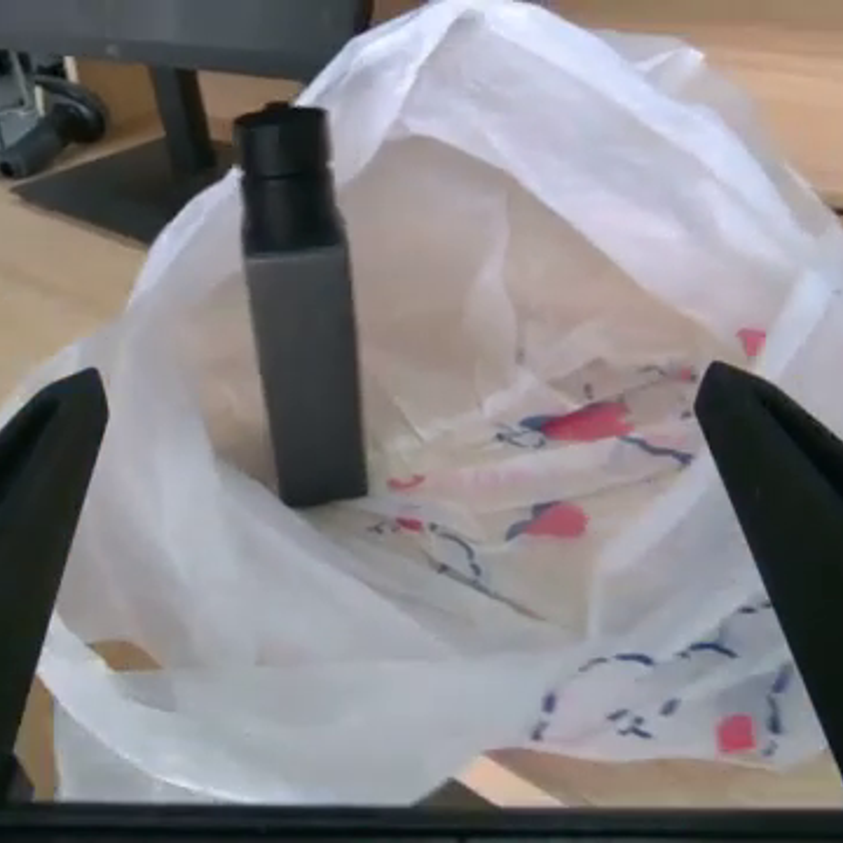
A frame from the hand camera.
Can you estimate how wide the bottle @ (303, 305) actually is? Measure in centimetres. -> 3.4 centimetres
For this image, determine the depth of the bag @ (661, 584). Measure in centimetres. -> 21.1 centimetres
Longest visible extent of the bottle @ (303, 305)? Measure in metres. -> 0.143 metres
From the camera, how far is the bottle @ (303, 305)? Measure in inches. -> 10.1 inches
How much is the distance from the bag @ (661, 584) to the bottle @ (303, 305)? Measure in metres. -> 0.139 metres
